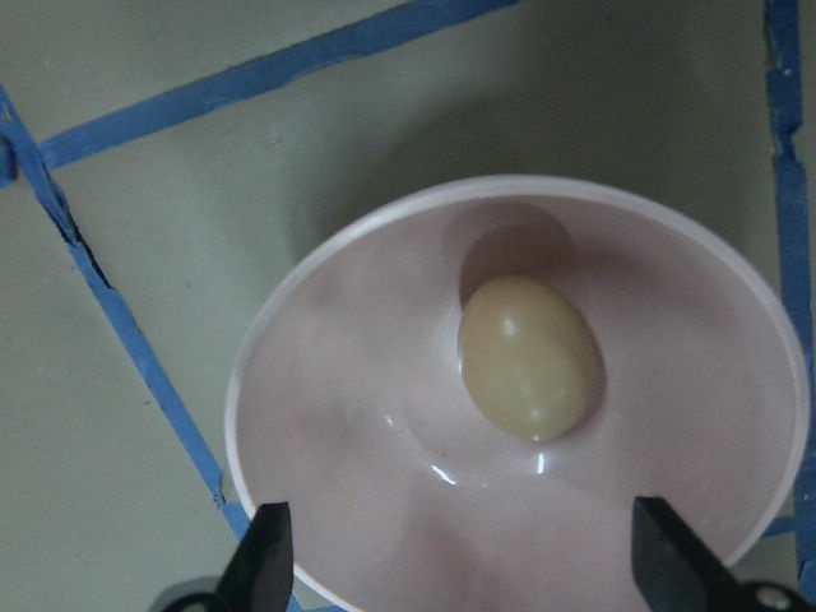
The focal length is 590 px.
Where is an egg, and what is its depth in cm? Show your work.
Position in the image: (528, 353)
Edge pixels: (529, 277), (529, 439)
Size in the image = 439 − 277 = 162 px
True size ≈ 5.3 cm
Depth = focal length × true size ÷ size in the image = 590 × 5.3 ÷ 162 = 19.3 cm
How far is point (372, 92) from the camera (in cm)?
18.2
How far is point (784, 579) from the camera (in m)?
0.266
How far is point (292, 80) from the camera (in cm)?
18.2
